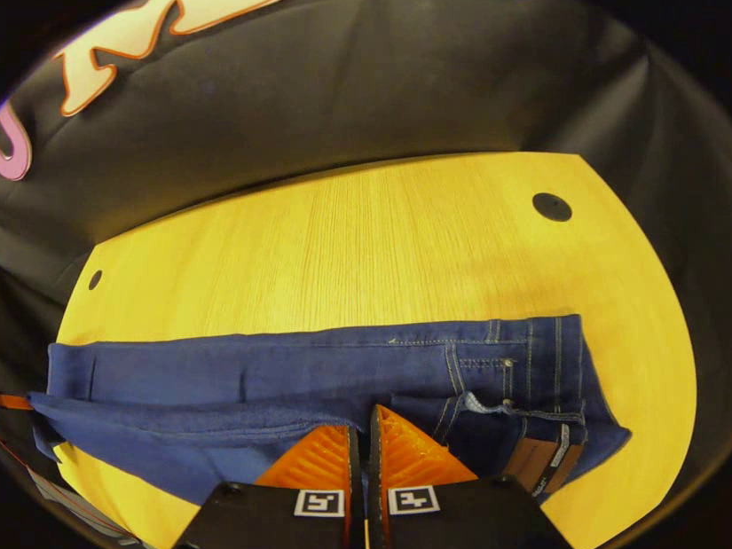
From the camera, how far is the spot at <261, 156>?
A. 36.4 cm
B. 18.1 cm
A
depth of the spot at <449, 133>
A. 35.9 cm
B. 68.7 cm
A
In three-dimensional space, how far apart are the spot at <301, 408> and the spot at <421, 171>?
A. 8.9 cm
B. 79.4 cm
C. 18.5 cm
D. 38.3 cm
D
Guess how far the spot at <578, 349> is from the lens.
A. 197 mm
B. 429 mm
A
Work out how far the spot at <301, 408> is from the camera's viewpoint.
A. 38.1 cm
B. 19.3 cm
B
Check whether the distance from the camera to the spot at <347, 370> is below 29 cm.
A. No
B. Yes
B
